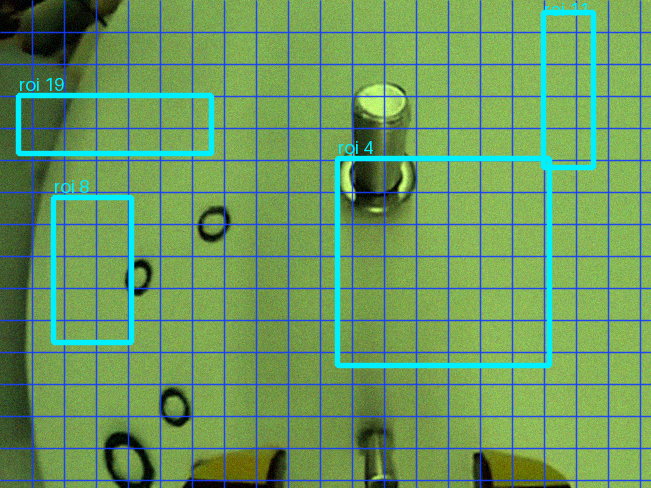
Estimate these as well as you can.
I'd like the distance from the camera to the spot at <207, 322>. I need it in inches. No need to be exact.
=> 6
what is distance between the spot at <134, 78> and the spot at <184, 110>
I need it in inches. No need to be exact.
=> 3
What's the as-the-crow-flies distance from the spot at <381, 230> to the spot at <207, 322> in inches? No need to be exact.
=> 4
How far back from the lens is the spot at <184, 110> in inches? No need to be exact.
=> 8
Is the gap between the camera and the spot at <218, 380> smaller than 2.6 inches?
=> no
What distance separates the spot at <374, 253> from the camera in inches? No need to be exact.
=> 6
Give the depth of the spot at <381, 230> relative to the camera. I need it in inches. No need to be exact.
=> 6
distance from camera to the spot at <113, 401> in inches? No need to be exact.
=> 6
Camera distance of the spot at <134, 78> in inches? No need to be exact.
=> 9
